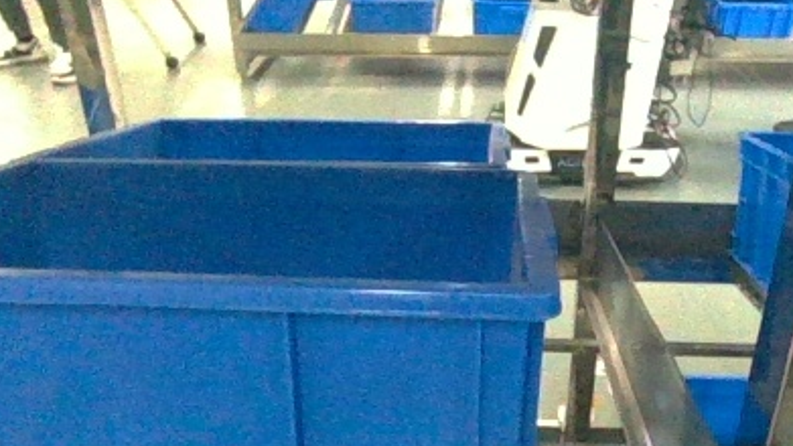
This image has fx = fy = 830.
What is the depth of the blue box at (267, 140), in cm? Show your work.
Real size ≈ 46.0 cm
Opposite edges: (98, 137), (508, 145)
Size in pixels = √((508 − 98)² + (145 − 137)²) = 410 px
Depth = focal length × real size ÷ size in pixels = 830 × 46.0 ÷ 410 = 93.1 cm
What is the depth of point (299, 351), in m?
0.43
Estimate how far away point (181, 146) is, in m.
1.06
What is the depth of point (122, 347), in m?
0.43
